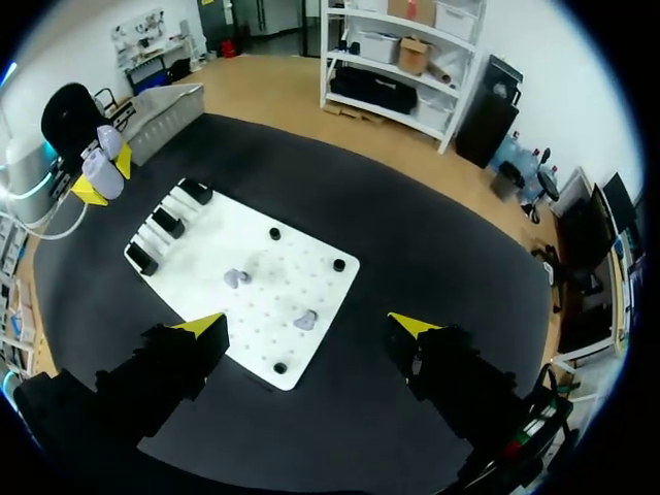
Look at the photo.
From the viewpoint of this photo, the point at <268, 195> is 28.8 cm away.
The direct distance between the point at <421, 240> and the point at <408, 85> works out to 192.0 cm.
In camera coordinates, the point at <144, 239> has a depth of 24.6 cm.
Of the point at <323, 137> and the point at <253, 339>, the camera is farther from the point at <323, 137>.
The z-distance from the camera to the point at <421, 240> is 25.8 cm.
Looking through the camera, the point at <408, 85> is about 142.5 cm away.
